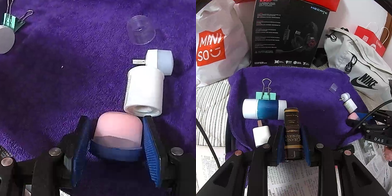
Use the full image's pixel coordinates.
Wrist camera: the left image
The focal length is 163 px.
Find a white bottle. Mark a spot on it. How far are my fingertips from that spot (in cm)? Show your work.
Where the fingertips would meet: pixel (117, 124), depth ≈ 12.9 cm
White bottle: pixel (144, 91), depth ≈ 11.1 cm
Forward = object depth - fingertip depth = 11.1 - 12.9 = -1.8 cm
Right of the fingertips ≈ 1.9 cm
Down from the fingertips ≈ -2.8 cm
Distance = √(forward² + right² + down²) = √((-1.8)² + 1.9² + (-2.8)²) = 3.8 cm
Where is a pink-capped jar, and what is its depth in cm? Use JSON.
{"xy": [119, 127], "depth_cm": 10.4}
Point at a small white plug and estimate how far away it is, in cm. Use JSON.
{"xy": [161, 60], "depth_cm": 12.9}
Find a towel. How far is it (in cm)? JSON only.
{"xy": [72, 18], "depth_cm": 20.0}
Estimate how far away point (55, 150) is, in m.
0.077
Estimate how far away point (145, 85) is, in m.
0.113
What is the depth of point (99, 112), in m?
0.133
